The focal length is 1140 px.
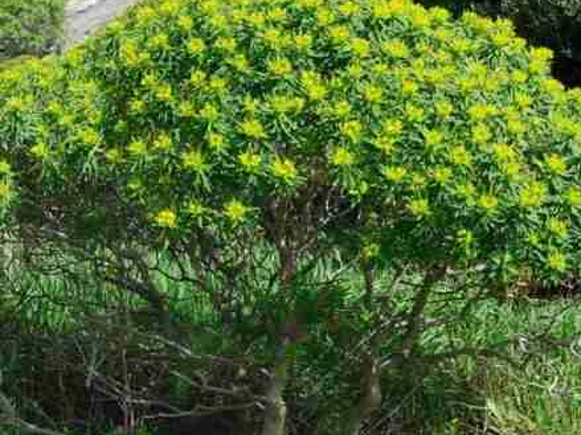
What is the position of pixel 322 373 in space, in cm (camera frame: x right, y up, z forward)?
(15, -74, 541)

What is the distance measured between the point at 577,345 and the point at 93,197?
7.35 ft

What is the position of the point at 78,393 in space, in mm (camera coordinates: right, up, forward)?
(-1070, -891, 5699)

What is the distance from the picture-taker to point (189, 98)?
155 inches

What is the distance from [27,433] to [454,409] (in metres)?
2.03

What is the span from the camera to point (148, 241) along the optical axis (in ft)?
15.4

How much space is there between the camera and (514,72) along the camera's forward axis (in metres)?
4.40

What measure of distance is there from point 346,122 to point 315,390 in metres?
1.96

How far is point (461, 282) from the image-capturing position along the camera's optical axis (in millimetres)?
5491

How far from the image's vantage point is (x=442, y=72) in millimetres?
4112

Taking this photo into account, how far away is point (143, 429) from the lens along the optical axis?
15.3ft

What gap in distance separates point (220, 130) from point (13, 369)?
2158 mm

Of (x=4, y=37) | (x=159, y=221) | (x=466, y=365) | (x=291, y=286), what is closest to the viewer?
(x=159, y=221)

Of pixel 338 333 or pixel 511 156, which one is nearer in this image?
pixel 511 156

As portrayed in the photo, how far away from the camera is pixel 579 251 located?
13.0 feet

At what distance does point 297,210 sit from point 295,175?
2.93 ft

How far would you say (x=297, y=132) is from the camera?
3.84 m

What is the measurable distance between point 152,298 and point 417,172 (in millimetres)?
1586

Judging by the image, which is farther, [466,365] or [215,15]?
[466,365]

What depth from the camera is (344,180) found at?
3735mm

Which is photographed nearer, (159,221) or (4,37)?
(159,221)

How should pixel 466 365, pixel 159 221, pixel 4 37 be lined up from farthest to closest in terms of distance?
pixel 4 37 → pixel 466 365 → pixel 159 221

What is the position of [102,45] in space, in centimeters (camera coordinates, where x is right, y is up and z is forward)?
(-78, 72, 469)
